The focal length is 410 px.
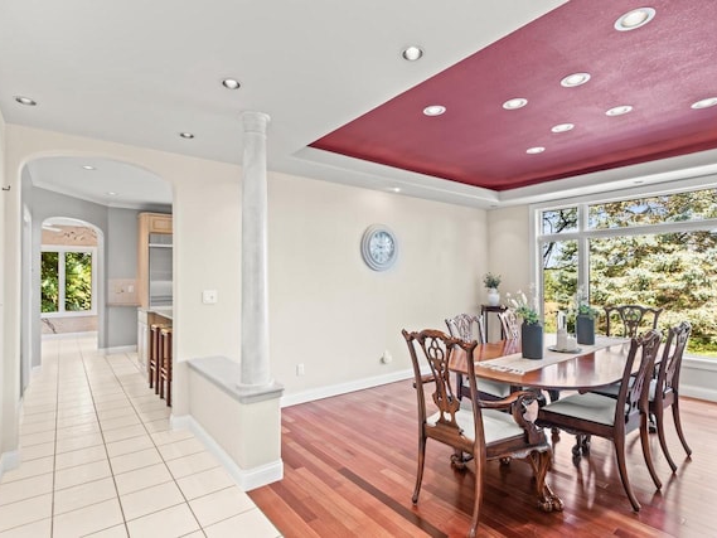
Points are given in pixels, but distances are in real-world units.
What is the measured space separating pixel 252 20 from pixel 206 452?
297 cm

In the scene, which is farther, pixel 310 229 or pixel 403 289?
pixel 403 289

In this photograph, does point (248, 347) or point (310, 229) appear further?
point (310, 229)

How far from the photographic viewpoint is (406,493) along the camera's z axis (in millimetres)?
2601

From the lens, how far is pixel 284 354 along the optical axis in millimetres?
4358

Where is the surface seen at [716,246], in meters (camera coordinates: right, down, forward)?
(3.91, -0.25, 4.45)

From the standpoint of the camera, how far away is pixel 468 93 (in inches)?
115

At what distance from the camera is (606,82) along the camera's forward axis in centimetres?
273

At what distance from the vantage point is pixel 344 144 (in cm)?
407

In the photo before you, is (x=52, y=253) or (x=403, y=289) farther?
(x=52, y=253)

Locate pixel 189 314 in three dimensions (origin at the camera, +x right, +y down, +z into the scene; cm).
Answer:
(-151, 41, 372)

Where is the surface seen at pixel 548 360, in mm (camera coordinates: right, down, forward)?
(1377, 666, 2973)

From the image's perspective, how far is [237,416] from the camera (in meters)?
2.82

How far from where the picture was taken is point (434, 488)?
8.71 feet

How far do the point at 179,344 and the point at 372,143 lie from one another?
2.57 m

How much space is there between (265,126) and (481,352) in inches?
96.5

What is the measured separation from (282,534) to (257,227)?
190 centimetres

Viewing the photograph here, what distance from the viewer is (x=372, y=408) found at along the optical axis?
4209 millimetres

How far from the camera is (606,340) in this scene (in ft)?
12.5

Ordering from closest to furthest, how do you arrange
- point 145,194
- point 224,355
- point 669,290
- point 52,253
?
point 224,355 → point 669,290 → point 145,194 → point 52,253

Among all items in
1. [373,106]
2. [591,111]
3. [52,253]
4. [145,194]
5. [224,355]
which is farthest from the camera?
[52,253]

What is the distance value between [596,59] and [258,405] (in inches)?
119
